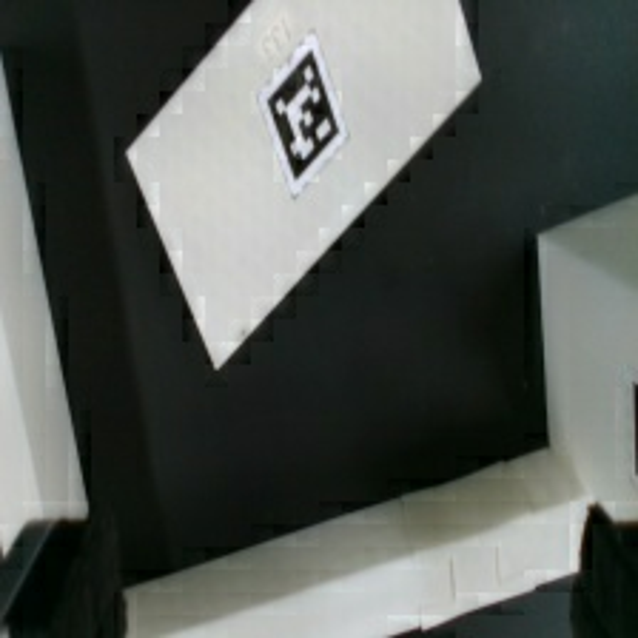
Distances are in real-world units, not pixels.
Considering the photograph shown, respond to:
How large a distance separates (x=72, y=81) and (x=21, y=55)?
0.073ft

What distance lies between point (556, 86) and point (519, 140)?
2.0 cm

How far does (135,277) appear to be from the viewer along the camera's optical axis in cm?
20.7

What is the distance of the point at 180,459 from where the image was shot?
0.22m

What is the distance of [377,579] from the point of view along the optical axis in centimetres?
19.7

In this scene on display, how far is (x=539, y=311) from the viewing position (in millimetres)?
212

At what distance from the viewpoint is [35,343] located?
201 millimetres

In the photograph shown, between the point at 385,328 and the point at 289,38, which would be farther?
the point at 385,328

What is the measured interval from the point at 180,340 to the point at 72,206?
0.06 m

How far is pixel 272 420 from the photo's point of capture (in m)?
0.22

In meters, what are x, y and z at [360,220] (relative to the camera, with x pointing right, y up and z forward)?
(0.017, 0.024, 0.206)

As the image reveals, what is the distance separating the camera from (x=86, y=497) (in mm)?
222

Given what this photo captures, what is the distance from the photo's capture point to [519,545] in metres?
0.20

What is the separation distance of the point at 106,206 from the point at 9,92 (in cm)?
4.7

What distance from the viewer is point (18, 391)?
0.625 ft

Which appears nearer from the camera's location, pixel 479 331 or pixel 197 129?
pixel 197 129

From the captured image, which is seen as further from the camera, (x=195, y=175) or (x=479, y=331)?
(x=479, y=331)

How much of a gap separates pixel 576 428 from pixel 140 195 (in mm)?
201

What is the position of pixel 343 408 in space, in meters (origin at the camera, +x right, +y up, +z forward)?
(0.010, -0.026, 0.218)

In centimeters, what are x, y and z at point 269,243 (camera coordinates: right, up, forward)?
(-2.1, 1.6, 17.6)

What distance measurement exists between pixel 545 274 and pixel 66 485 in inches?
9.09
